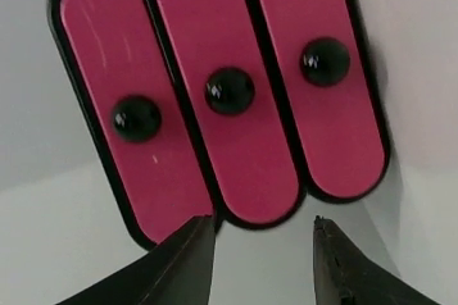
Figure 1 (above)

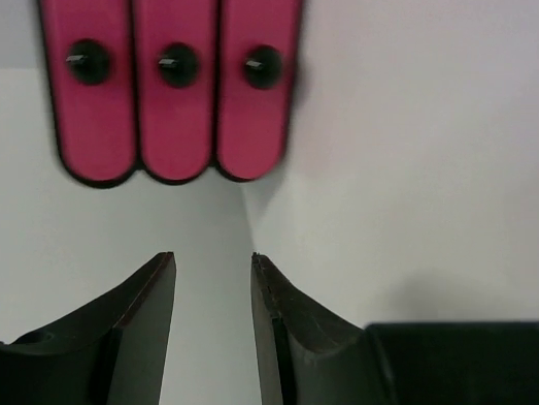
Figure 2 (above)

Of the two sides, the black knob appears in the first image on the right.
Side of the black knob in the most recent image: left.
